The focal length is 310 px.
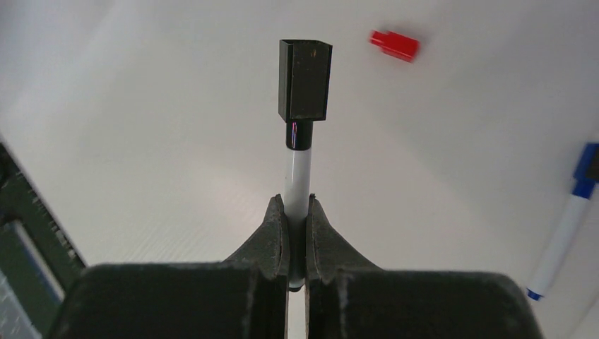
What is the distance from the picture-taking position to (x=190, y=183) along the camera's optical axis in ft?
0.94

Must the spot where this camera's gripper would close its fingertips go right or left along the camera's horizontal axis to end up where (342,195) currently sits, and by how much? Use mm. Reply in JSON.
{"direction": "right", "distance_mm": 34}

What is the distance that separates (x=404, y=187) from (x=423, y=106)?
60 millimetres

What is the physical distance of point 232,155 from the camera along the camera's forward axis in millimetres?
269

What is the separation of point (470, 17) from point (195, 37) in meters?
0.22

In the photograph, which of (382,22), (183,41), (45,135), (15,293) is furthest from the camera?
(15,293)

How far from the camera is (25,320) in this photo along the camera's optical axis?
0.37m

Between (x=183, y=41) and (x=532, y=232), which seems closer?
(x=532, y=232)

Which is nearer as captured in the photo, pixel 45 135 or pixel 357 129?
pixel 357 129

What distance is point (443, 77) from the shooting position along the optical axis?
21.1 centimetres

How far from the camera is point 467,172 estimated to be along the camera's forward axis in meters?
0.21

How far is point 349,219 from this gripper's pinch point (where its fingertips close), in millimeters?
99

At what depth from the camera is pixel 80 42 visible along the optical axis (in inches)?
12.69

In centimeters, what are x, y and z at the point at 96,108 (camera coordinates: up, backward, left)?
(6.5, -32.0, 21.8)

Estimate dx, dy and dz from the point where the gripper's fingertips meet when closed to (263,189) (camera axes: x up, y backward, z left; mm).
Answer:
(0, -112, 32)

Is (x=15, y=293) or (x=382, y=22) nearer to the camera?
(x=382, y=22)

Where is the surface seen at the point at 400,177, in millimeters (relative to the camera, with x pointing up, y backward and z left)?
(-6, -224, -72)

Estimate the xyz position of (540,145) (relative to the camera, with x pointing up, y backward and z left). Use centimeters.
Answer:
(1.6, -19.4, -15.4)

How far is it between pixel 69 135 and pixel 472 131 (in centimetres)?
39.9

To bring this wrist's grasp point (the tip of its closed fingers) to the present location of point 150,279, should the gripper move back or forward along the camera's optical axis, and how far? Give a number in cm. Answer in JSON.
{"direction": "back", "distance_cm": 11.6}

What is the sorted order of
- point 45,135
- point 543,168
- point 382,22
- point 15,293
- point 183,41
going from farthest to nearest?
point 15,293 > point 45,135 > point 183,41 > point 382,22 > point 543,168

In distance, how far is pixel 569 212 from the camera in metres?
0.19

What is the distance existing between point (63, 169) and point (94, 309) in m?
0.40

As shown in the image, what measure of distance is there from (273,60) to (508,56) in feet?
0.55

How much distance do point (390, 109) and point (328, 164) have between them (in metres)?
0.06

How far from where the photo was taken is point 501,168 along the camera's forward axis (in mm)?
202

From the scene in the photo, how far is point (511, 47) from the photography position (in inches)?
7.73
